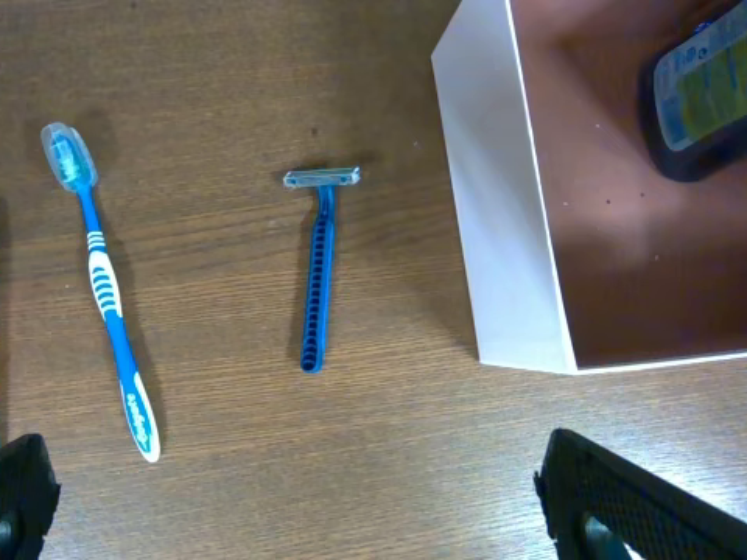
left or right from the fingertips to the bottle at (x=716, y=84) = right
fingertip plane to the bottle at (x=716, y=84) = 205 millimetres
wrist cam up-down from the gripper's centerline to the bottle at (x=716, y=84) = up 50 millimetres
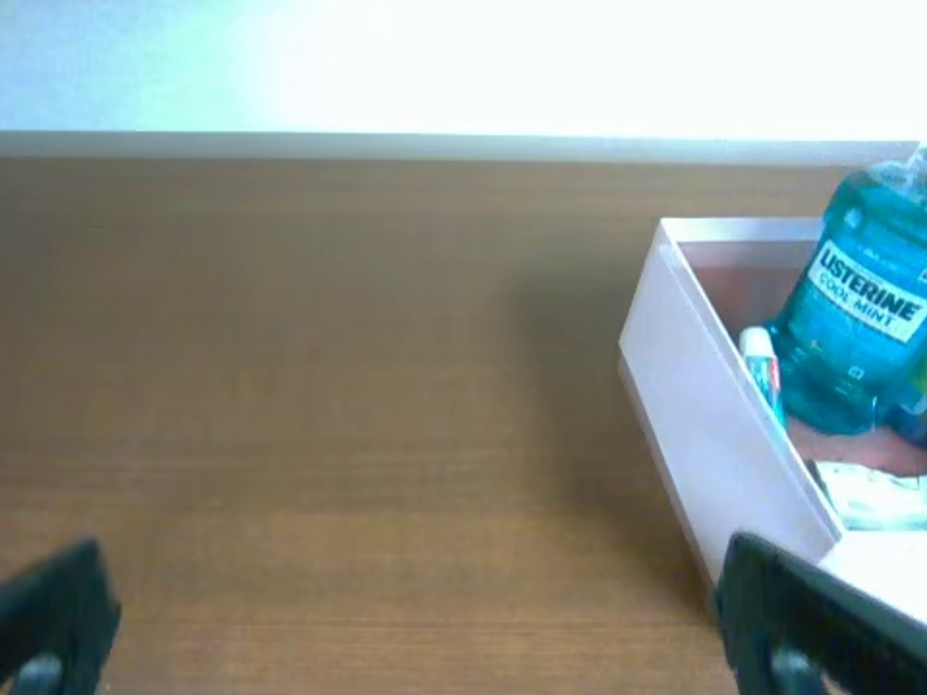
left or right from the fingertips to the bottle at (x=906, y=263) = right
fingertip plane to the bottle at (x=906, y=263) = 199 millimetres
